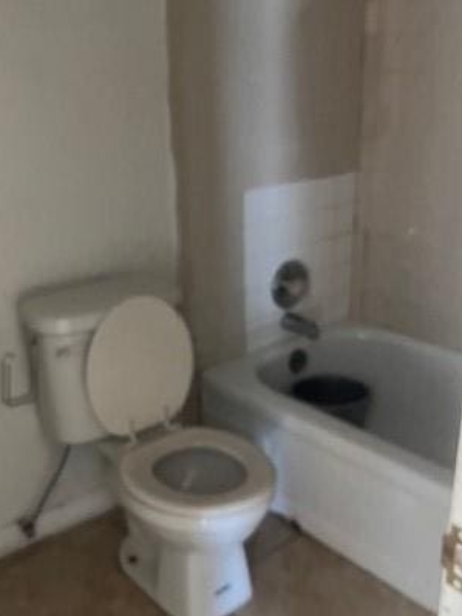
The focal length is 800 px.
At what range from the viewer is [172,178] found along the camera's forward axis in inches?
88.3

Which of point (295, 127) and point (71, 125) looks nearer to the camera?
point (71, 125)

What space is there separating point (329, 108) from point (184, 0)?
0.62 metres

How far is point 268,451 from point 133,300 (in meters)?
0.61

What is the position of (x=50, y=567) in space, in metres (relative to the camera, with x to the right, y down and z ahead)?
(-0.49, 0.71, 2.15)

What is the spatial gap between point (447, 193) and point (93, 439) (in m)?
1.27

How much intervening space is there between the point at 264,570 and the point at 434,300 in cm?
102

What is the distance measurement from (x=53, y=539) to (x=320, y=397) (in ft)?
3.08

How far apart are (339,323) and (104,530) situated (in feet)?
3.44

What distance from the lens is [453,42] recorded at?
90.3 inches

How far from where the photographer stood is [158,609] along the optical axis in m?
1.99

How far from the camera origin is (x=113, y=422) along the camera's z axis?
2.05 m

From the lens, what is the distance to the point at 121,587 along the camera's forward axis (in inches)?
81.5

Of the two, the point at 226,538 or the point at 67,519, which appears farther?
the point at 67,519

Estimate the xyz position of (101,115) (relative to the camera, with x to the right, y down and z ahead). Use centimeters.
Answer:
(-33, -49, 206)

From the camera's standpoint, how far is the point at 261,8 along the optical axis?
2220 millimetres

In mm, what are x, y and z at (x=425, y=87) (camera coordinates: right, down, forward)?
(578, -654, 2394)

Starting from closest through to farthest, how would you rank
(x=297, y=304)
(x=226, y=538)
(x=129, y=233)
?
(x=226, y=538) < (x=129, y=233) < (x=297, y=304)

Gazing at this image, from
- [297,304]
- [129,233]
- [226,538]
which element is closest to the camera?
[226,538]

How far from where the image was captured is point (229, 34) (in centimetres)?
218

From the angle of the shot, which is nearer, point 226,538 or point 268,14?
point 226,538

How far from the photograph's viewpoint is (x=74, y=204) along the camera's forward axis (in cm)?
207

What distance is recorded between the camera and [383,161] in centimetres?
257
